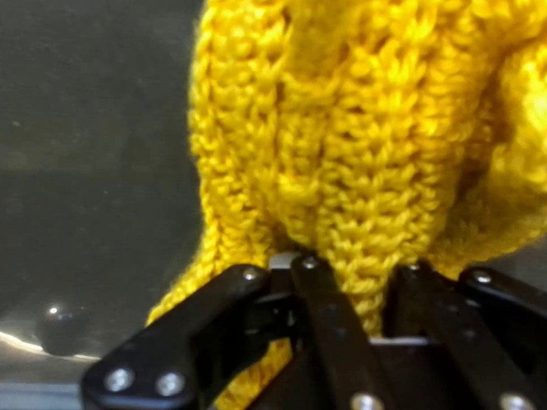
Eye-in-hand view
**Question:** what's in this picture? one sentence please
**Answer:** a black gripper is at a bunched-up piece of yellow knitted fabric, over a dark, shiny surface.

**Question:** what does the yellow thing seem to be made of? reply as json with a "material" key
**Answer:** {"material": "knitted yarn"}

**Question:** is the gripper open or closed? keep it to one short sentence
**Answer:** it looks mostly closed, with some of the item pinched in it.

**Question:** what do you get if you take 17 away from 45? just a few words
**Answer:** 28

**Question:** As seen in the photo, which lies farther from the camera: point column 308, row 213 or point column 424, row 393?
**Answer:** point column 308, row 213

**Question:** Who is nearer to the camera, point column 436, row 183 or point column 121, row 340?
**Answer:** point column 436, row 183

